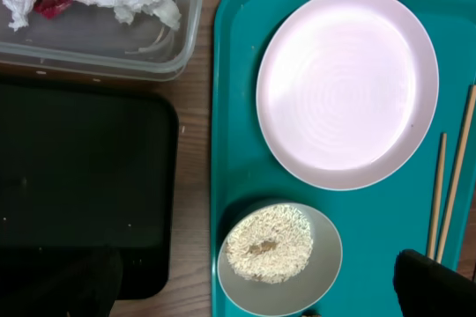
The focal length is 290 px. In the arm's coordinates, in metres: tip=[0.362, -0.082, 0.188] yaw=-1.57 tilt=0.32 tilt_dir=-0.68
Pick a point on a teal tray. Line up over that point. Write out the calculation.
Teal tray: at (378, 214)
Spot straight below the gripper: (219, 154)
Offset right in the picture ≈ 0.182 m
Offset up in the picture ≈ -0.078 m
Picture right, in the arm's axes = (cos(yaw), sin(yaw)) = (cos(-1.57), sin(-1.57)) = (0.001, -1.000)
Picture up, in the arm's axes = (-sin(yaw), cos(yaw)) = (1.000, 0.001)
Move = offset right × picture right + offset up × picture up = 0.182 × (0.001, -1.000) + (-0.078) × (1.000, 0.001) = (-0.078, -0.182) m
New position = tip + move = (0.362, -0.082) + (-0.078, -0.182) = (0.284, -0.264) m
Distance to move = √((-0.078)² + (-0.182)²) = 0.198 m
Lined up to begin with (within 0.02 m)? 0.198 ≥ 0.02, so no
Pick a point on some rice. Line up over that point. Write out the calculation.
Rice: at (269, 240)
Spot straight below the gripper: (219, 154)
Offset right in the picture ≈ 0.048 m
Offset up in the picture ≈ -0.089 m
Picture right, in the arm's axes = (cos(yaw), sin(yaw)) = (cos(-1.57), sin(-1.57)) = (0.001, -1.000)
Picture up, in the arm's axes = (-sin(yaw), cos(yaw)) = (1.000, 0.001)
Move = offset right × picture right + offset up × picture up = 0.048 × (0.001, -1.000) + (-0.089) × (1.000, 0.001) = (-0.089, -0.048) m
New position = tip + move = (0.362, -0.082) + (-0.089, -0.048) = (0.273, -0.130) m
Distance to move = √((-0.089)² + (-0.048)²) = 0.101 m
Lined up to begin with (within 0.02 m)? 0.101 ≥ 0.02, so no
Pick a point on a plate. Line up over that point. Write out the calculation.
Plate: at (347, 84)
Spot straight below the gripper: (219, 154)
Offset right in the picture ≈ 0.127 m
Offset up in the picture ≈ 0.067 m
Picture right, in the arm's axes = (cos(yaw), sin(yaw)) = (cos(-1.57), sin(-1.57)) = (0.001, -1.000)
Picture up, in the arm's axes = (-sin(yaw), cos(yaw)) = (1.000, 0.001)
Move = offset right × picture right + offset up × picture up = 0.127 × (0.001, -1.000) + 0.067 × (1.000, 0.001) = (0.067, -0.127) m
New position = tip + move = (0.362, -0.082) + (0.067, -0.127) = (0.429, -0.209) m
Distance to move = √(0.067² + (-0.127)²) = 0.144 m
Lined up to begin with (within 0.02 m)? 0.144 ≥ 0.02, so no
